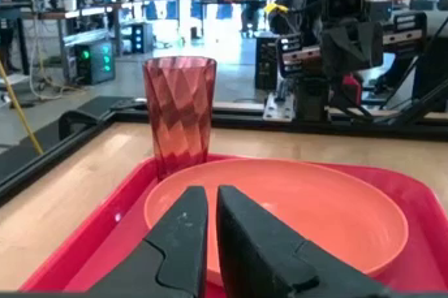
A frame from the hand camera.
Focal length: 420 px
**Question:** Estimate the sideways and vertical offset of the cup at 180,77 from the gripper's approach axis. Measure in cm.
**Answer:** 0.7 centimeters left; 4.6 centimeters down

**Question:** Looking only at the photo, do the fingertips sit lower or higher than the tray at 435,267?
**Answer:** higher

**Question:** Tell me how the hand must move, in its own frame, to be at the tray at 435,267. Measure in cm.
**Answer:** 21.9 centimeters right; 18.1 centimeters down; 21.3 centimeters forward

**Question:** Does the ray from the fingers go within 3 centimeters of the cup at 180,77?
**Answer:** no

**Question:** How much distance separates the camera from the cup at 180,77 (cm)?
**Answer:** around 48.3 centimeters

